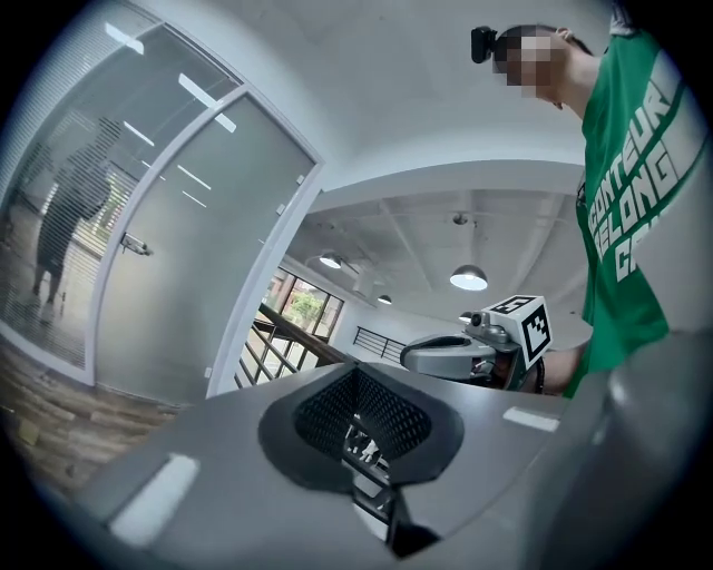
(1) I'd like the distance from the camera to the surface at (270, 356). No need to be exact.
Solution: Around 4.8 m.
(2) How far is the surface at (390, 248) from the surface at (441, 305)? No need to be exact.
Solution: About 3.2 m apart.
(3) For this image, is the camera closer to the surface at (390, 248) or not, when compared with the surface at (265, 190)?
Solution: Nope.
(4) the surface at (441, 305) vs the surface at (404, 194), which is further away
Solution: Farther: the surface at (441, 305)
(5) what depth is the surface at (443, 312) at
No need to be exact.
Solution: I'd estimate 5.8 m.
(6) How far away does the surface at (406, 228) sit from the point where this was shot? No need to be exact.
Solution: Looks like 3.7 m.
